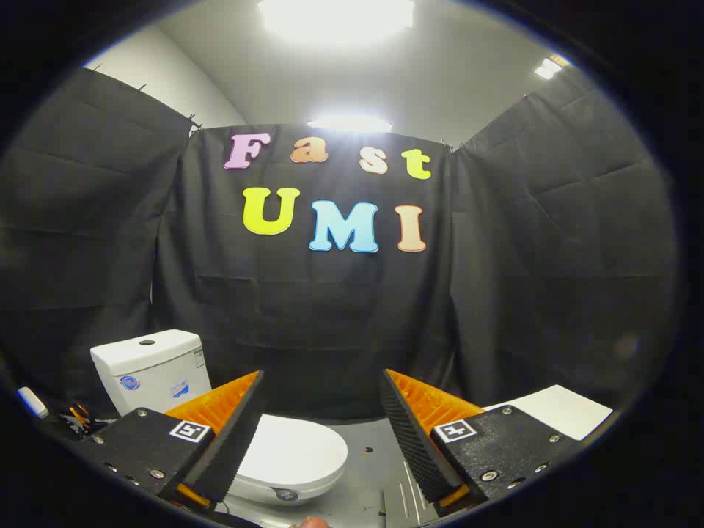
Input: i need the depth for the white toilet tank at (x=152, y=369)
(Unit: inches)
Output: Approx. 14.1 inches
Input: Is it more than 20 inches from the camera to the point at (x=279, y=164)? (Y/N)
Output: Y
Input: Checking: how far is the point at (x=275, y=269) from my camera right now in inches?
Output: Approx. 44.1 inches
